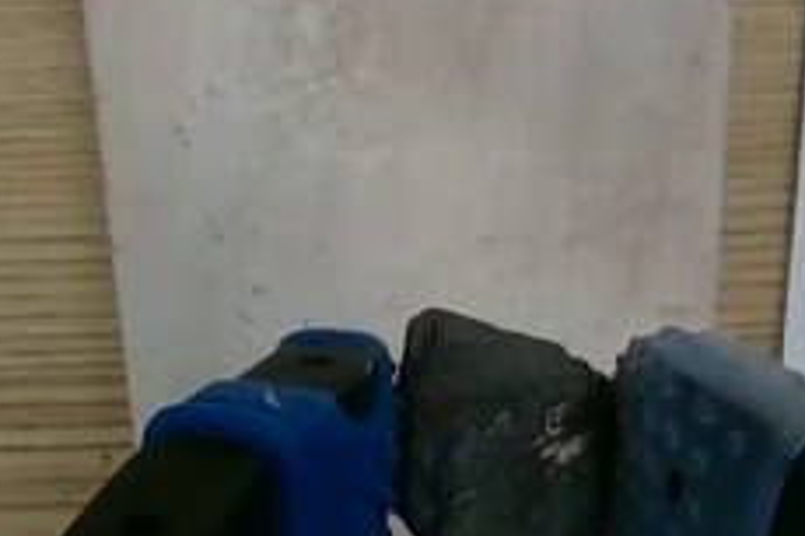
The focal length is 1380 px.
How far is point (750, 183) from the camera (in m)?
0.150
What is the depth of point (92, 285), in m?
0.156
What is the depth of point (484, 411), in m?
0.140
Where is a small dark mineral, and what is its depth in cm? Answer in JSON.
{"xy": [502, 418], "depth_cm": 14.0}
